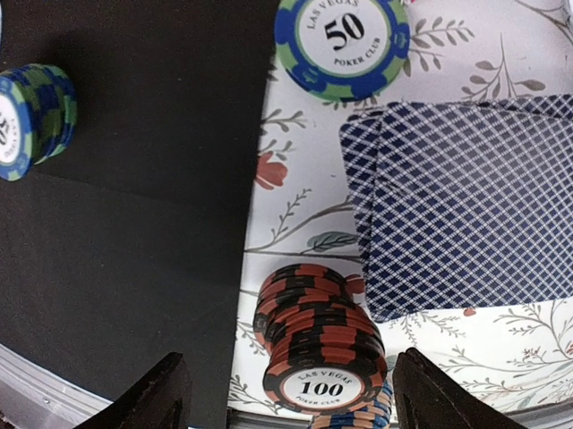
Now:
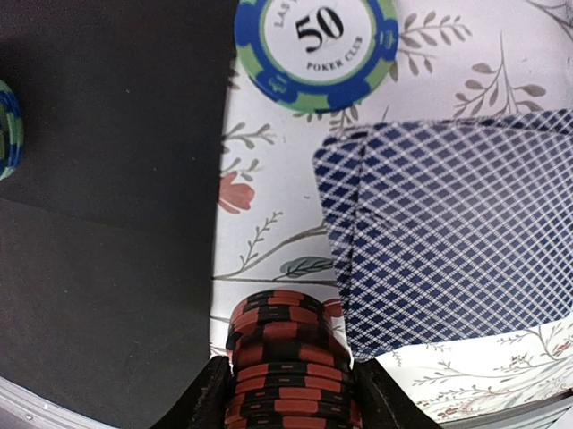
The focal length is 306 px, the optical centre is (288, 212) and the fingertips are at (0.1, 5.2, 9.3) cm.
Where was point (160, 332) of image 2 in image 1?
[190, 306]
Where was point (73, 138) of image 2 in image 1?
[125, 119]
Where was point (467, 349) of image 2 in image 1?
[481, 337]
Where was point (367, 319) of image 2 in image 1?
[385, 281]
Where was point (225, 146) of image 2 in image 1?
[263, 129]
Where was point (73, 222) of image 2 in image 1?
[119, 196]
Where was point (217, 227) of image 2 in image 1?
[252, 201]
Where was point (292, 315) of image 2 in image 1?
[316, 283]
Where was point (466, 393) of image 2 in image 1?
[479, 387]
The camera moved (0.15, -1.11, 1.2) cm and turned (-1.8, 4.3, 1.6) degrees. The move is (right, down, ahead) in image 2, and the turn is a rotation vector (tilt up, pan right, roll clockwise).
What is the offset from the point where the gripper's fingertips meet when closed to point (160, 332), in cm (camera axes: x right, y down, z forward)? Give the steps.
Same point in image 1: (190, 306)
Lens distortion: too large to triangulate
Estimated depth ≈ 11.4 cm
Right of the camera ≈ -5.4 cm
Down from the camera ≈ 5.1 cm
Offset = (right, down, depth) − fingertips = (-5.4, 5.1, 11.4) − (0.1, 5.2, 9.3) = (-5.5, -0.1, 2.1) cm
Between the fingers? no
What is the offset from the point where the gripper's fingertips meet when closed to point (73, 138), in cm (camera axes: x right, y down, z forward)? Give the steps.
Same point in image 1: (125, 119)
Lens distortion: significant, but it mostly cancels in the depth
With the camera's turn undone = (125, 119) rotated by (1.8, -4.3, -1.6) degrees = (89, 109)
Shift in y = 109 − 138 = -29 px
Pixels from centre = 109 − 212 = -103 px
Depth = (focal length × move down − pixels from centre × move ahead) ÷ shift = (306 × (-1.11) − (-103) × 1.2) ÷ (-29) = (-339.66 − (-123.6)) ÷ (-29) = -216.06 ÷ (-29) = 7.5 cm
Right of the camera ≈ -6.5 cm
Down from the camera ≈ -2.3 cm
Offset = (right, down, depth) − fingertips = (-6.5, -2.3, 7.5) − (0.1, 5.2, 9.3) = (-6.6, -7.5, -1.8) cm
Between the fingers? no
